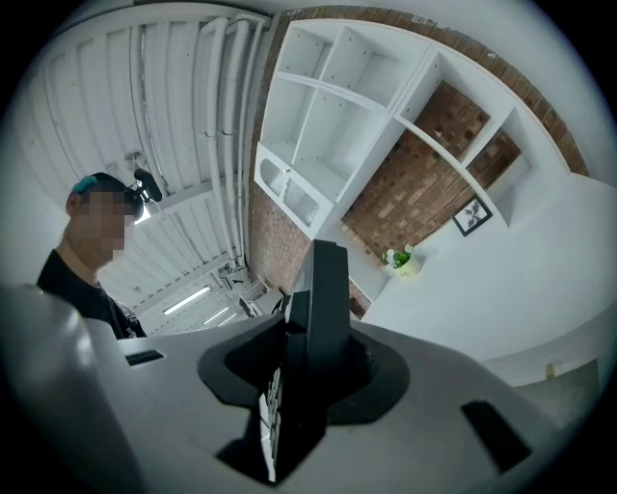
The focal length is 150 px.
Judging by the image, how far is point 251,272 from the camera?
4109 millimetres

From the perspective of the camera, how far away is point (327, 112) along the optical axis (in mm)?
547

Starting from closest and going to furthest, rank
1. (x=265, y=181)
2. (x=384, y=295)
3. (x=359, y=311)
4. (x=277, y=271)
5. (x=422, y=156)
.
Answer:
(x=422, y=156)
(x=384, y=295)
(x=265, y=181)
(x=359, y=311)
(x=277, y=271)

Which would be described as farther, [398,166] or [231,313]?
[231,313]

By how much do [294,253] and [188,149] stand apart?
1759mm

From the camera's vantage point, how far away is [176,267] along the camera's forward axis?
2.354 metres

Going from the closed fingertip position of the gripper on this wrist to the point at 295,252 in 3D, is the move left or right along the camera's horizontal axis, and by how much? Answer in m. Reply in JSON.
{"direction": "left", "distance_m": 0.146}

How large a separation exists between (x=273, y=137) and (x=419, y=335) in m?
1.195

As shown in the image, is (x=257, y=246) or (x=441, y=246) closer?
(x=441, y=246)

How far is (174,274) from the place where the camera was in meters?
2.427

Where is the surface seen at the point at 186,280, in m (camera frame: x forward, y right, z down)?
(2.675, -2.731, 0.804)

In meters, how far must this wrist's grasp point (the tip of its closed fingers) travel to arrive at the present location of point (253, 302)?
2.834

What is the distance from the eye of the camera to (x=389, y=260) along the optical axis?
2.131 feet

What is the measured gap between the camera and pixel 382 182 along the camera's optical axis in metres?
0.731

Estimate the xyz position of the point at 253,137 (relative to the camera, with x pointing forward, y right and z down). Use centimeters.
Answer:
(130.4, -58.9, -114.9)

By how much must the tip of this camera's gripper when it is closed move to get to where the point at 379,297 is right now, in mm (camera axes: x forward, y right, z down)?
(652, 415, 251)

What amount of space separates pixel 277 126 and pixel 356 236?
91.3 centimetres

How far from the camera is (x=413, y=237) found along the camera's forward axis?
0.741 m

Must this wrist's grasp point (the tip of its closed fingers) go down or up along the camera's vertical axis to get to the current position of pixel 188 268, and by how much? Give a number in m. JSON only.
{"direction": "down", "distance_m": 0.476}

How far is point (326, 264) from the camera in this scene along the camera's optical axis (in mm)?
98

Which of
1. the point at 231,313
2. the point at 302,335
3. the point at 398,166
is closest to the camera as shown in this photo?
the point at 302,335

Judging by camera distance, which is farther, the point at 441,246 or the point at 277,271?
the point at 277,271

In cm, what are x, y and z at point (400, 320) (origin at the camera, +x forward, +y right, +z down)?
(44.4, 33.7, 27.8)

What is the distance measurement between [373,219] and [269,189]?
0.718 meters

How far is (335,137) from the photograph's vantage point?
0.710 m

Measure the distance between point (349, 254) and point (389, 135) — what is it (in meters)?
0.667

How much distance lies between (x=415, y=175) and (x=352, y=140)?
14.52 inches
